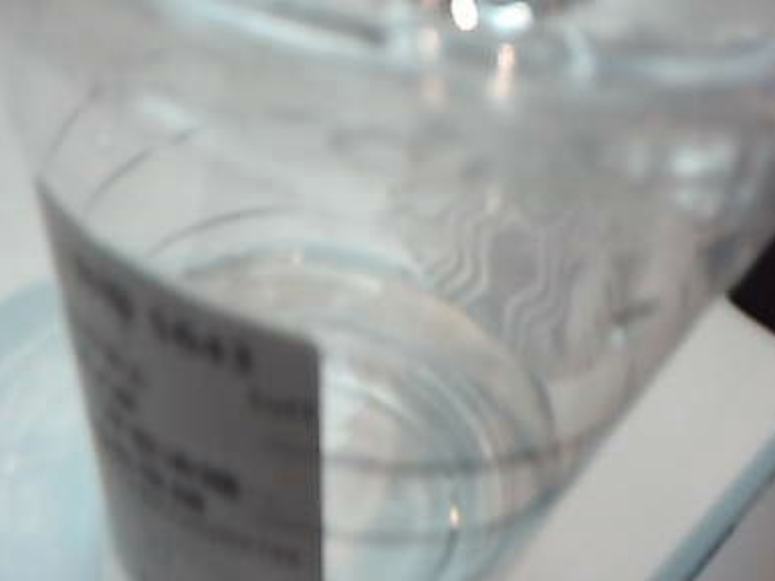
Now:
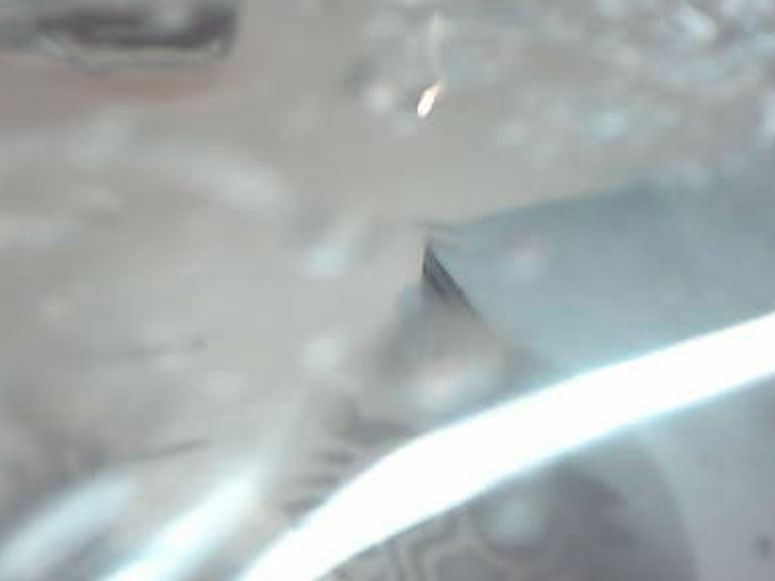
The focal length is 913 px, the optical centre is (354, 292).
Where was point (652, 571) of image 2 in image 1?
moved
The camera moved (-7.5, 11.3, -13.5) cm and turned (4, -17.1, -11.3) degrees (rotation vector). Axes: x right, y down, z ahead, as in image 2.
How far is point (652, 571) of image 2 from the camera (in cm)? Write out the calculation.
Same point in image 1: it moved, so can't triangulate
Depth by eye: about 15.3 cm
